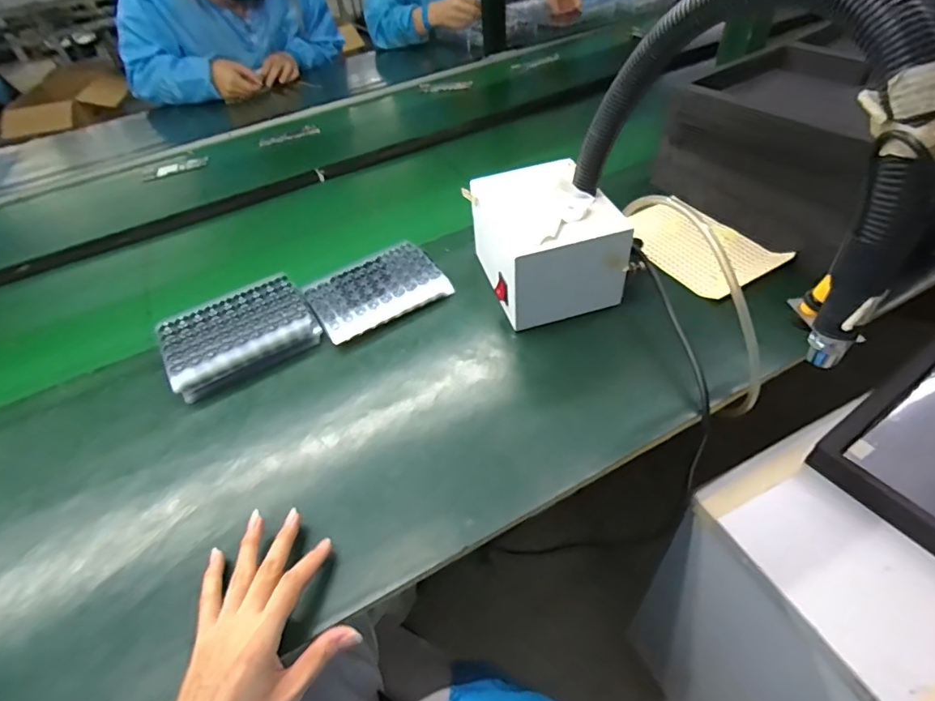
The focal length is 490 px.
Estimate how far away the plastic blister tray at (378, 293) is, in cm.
60.1
